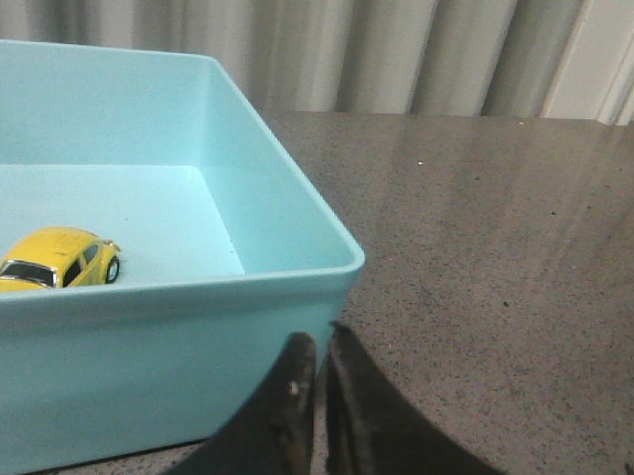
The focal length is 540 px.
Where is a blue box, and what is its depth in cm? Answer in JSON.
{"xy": [139, 149], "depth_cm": 47.0}
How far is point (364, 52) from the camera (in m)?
0.68
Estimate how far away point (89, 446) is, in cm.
23.0
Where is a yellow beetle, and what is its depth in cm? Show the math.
Position in the image: (53, 258)
Edges: (1, 261), (116, 252)
Size in pixels = √((116 - 1)² + (261 - 252)²) = 115 px
Actual size ≈ 6.7 cm
Depth = focal length · actual size / size in pixels = 540 · 6.7 / 115 = 31.5 cm
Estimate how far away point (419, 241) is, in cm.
47.1
